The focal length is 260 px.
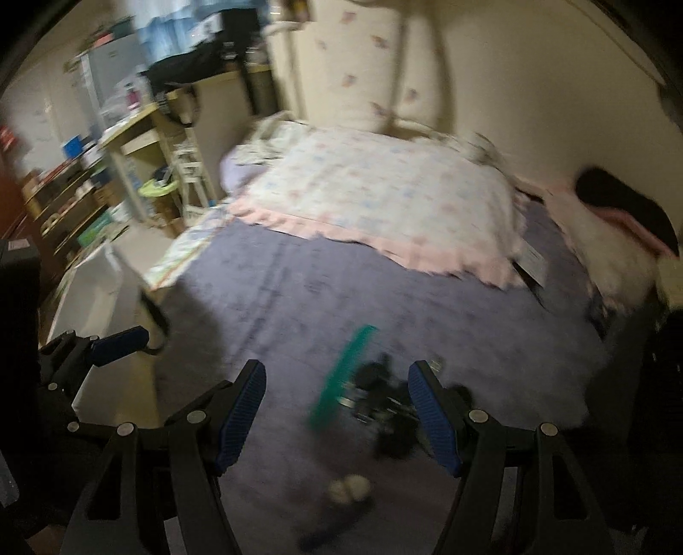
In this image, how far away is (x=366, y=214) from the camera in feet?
1.527

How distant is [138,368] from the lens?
28.9cm

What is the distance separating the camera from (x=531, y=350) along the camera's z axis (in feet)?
0.962

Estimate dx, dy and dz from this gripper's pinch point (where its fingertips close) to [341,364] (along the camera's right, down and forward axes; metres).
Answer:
(0.003, 0.050, 0.198)

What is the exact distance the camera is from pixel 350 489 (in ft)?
0.719

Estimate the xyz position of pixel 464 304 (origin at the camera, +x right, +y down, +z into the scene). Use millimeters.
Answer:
(189, 11, 362)

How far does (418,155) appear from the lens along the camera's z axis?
1.634ft

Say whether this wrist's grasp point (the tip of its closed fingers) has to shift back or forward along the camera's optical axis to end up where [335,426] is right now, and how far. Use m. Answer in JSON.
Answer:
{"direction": "forward", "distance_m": 0.146}

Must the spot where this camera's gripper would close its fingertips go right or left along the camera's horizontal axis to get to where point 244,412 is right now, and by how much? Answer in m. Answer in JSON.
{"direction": "left", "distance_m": 0.034}

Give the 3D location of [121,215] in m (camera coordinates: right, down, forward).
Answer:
(-1.710, -0.642, 1.475)

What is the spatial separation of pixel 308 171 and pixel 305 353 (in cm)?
41.0

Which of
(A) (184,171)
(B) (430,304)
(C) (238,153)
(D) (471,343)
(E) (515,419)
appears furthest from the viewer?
(A) (184,171)

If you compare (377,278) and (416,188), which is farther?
(416,188)

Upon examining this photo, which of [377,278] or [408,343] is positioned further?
[377,278]

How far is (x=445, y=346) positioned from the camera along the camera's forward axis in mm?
325

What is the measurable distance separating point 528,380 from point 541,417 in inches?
2.21

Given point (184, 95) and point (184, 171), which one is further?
point (184, 171)

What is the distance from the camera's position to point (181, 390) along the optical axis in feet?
1.035

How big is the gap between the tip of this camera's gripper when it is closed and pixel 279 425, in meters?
0.203

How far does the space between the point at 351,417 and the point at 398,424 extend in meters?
0.055

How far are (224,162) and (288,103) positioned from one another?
0.301 meters

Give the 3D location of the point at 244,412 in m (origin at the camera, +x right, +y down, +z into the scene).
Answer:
(-0.033, 0.041, 0.083)

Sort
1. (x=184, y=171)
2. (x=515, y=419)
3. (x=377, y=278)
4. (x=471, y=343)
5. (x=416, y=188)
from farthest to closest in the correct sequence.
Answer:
1. (x=184, y=171)
2. (x=416, y=188)
3. (x=377, y=278)
4. (x=471, y=343)
5. (x=515, y=419)

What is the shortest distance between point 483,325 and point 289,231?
1.317 feet

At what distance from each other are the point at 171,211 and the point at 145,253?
0.386 m

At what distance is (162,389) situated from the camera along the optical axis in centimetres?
31.7

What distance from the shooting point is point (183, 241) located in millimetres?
558
